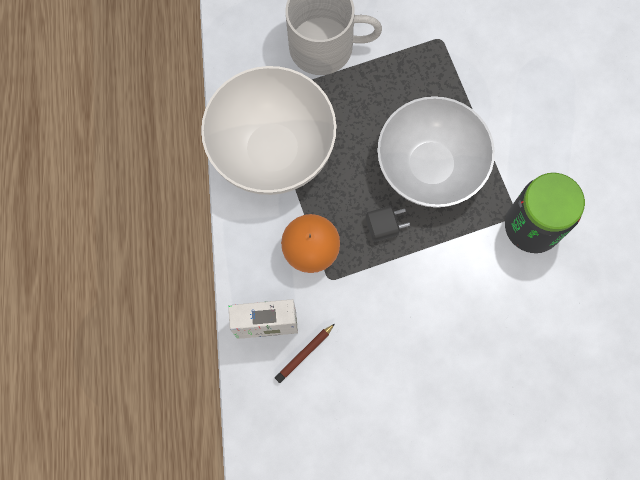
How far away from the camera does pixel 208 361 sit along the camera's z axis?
1.826 meters

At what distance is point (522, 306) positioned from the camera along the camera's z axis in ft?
3.475

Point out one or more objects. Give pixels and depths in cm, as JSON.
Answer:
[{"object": "pen", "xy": [303, 354], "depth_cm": 103.7}, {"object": "bowl", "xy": [436, 151], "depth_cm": 110.6}]

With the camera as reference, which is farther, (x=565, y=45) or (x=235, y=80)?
(x=565, y=45)

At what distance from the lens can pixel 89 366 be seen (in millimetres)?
1826

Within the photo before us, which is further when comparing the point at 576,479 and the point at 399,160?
the point at 399,160

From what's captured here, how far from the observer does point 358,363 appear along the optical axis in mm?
1044

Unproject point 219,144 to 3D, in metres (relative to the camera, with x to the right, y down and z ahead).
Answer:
(-0.128, -0.122, 1.086)

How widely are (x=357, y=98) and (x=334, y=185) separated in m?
0.125

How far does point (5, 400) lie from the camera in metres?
1.810

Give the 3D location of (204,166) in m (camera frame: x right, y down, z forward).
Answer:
(-0.263, -0.167, 1.935)

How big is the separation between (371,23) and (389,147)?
15.7cm

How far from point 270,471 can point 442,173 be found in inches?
16.94

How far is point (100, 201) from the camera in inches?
75.50

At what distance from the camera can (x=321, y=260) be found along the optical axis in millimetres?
1021

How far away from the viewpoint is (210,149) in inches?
41.73

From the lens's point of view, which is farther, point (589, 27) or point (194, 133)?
point (194, 133)

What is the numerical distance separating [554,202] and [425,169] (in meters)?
0.190
